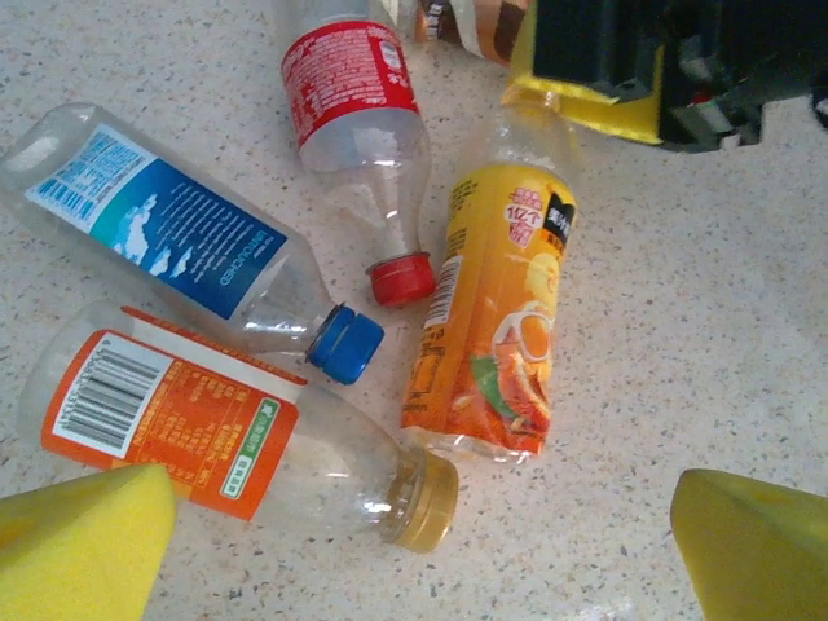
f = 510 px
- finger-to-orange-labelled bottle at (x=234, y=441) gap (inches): 3.9
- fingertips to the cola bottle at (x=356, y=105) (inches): 7.1
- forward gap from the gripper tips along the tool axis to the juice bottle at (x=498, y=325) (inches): 4.4
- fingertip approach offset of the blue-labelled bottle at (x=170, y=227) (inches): 4.5
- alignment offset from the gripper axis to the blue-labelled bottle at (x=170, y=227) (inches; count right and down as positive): -3.8, -0.6
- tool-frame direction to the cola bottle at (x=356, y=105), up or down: up
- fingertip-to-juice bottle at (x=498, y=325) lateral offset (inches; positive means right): 1.2
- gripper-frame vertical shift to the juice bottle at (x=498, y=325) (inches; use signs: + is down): 1.0
